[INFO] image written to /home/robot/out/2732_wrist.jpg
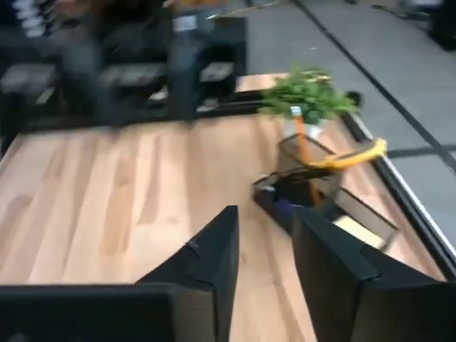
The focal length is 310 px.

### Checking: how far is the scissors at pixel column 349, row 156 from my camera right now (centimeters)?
40.6 centimetres

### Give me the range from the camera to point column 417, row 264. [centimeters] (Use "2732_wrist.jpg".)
43.5 centimetres

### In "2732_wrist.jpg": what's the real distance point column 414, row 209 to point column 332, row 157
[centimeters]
17.2 centimetres

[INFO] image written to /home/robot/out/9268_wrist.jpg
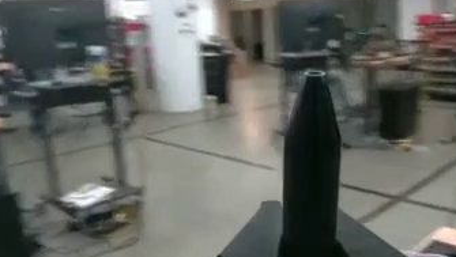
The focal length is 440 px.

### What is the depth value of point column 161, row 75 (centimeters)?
496.6 centimetres

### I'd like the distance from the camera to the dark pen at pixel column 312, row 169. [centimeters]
7.8 centimetres

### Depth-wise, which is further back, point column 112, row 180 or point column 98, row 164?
point column 98, row 164

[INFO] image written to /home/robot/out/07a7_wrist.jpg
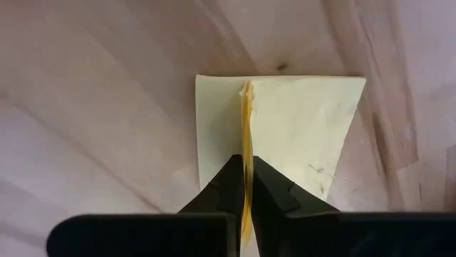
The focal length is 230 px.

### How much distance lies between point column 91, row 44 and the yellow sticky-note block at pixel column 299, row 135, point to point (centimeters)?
10.1 centimetres

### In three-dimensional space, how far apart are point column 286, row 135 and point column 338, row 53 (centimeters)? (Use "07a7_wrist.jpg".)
4.5 centimetres

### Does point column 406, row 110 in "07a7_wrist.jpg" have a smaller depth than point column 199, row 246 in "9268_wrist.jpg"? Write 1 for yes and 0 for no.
1

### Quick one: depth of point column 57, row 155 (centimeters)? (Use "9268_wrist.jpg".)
381.5 centimetres

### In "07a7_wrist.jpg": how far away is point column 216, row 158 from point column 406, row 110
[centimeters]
10.3 centimetres

